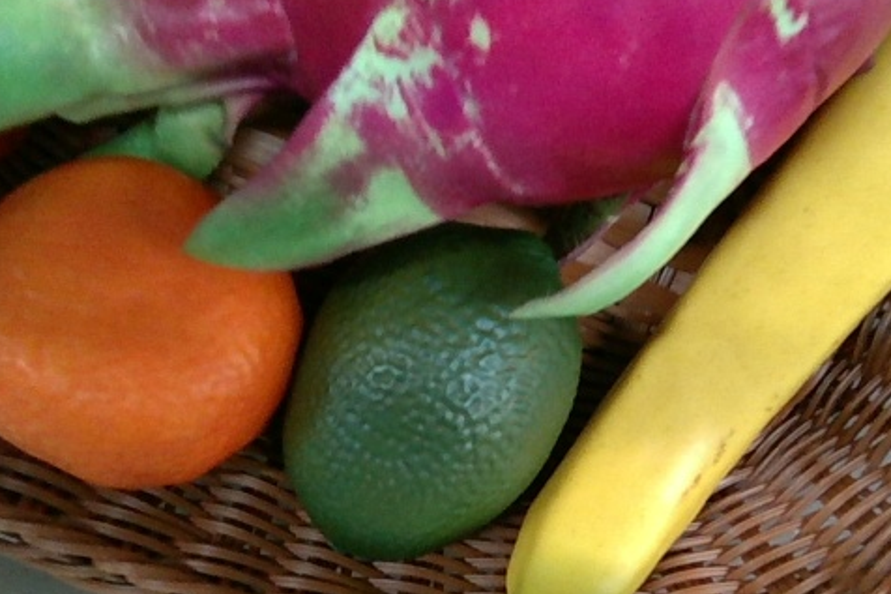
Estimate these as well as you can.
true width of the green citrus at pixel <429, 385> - 2.4 in
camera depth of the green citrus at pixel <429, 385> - 5.9 in
